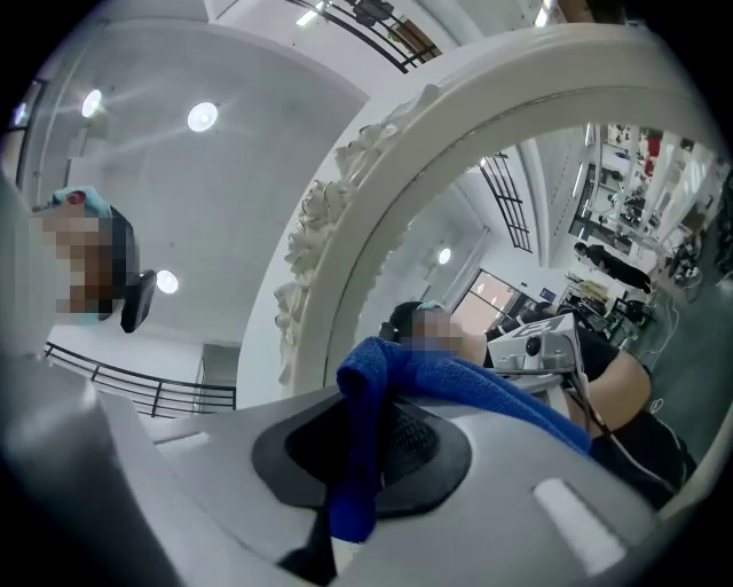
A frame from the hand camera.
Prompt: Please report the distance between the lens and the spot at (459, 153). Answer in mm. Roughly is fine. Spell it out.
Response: one hundred millimetres

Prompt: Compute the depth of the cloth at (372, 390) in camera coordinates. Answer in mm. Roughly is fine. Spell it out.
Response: eighty-four millimetres

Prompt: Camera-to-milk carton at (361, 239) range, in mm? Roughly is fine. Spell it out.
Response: not in this picture

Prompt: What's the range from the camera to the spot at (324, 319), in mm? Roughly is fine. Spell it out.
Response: one hundred fifty-nine millimetres

